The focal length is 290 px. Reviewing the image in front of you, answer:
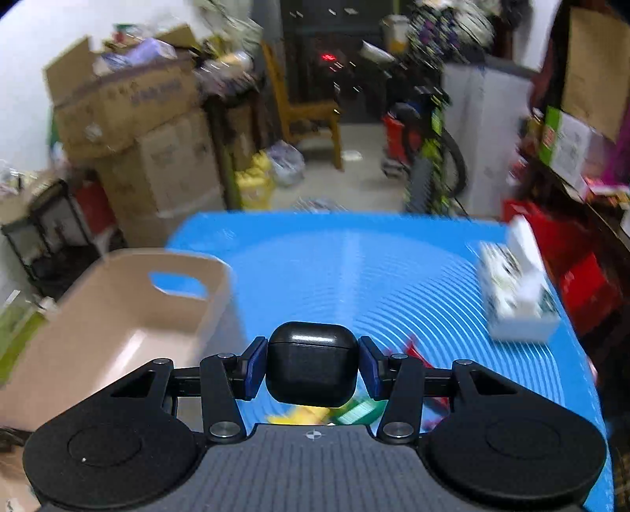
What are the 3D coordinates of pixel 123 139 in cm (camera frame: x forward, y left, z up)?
(61.9, 53.1, 37.9)

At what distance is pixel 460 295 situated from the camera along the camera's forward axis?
0.373 meters

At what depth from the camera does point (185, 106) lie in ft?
2.769

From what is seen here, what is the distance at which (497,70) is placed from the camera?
85.1 cm

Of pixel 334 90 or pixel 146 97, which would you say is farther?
pixel 334 90

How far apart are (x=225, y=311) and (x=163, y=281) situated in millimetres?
254

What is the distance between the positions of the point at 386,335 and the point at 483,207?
1.310 m

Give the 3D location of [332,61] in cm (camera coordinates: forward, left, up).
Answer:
(237.5, -16.3, 216.3)

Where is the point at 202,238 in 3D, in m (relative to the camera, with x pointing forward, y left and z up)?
(0.530, 0.216, 0.073)

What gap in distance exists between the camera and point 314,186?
171.6 centimetres

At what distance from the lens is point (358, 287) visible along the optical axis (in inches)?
15.77

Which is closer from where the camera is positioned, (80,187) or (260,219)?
(260,219)

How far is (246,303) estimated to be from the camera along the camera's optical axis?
39.5 cm

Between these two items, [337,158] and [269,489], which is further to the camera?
[337,158]

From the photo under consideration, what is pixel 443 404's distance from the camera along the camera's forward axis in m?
0.261

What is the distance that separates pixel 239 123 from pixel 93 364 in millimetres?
1413

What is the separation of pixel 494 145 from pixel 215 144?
1.257m

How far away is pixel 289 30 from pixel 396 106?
1.399 metres

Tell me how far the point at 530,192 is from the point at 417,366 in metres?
1.256

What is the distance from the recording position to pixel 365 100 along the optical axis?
8.664 feet

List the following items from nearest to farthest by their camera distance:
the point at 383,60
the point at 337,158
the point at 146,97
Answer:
1. the point at 146,97
2. the point at 383,60
3. the point at 337,158

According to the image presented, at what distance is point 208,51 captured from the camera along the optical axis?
49.88 inches

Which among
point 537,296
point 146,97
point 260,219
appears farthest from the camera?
point 146,97
